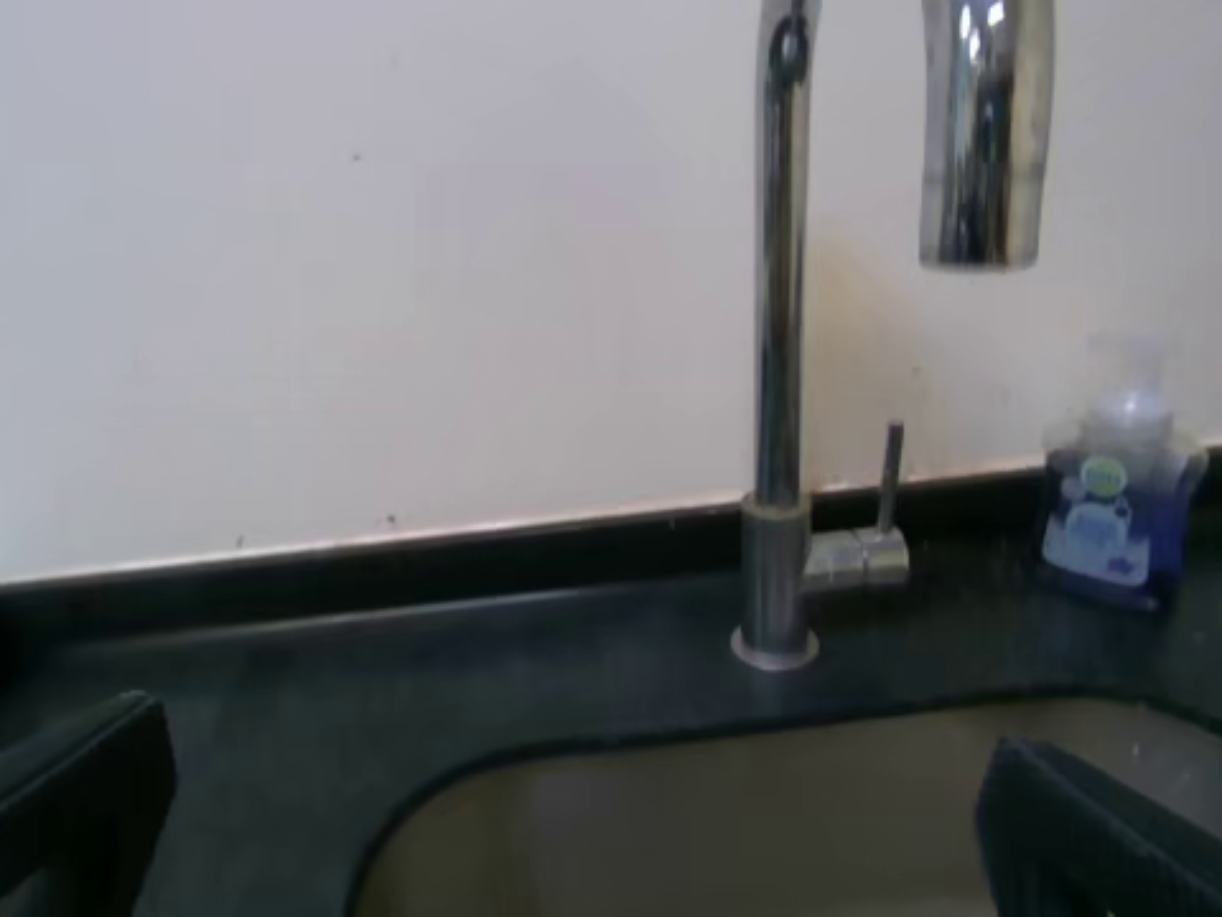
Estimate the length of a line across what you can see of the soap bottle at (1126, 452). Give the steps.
Real span ~ 15.0 cm
Endpoints: (1091, 597), (1153, 342)
Span in pixels = sqrt((1153 - 1091)**2 + (597 - 342)**2) = 262 px
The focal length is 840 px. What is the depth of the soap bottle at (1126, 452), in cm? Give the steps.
Depth = focal length * real span / span in pixels = 840 * 15.0 / 262 = 48.1 cm
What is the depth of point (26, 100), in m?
0.43
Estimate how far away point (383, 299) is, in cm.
47.7
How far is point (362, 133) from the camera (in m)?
0.45
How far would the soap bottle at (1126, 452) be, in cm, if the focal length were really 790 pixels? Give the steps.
Depth = focal length * real span / span in pixels = 790 * 15.0 / 262 = 45.2 cm
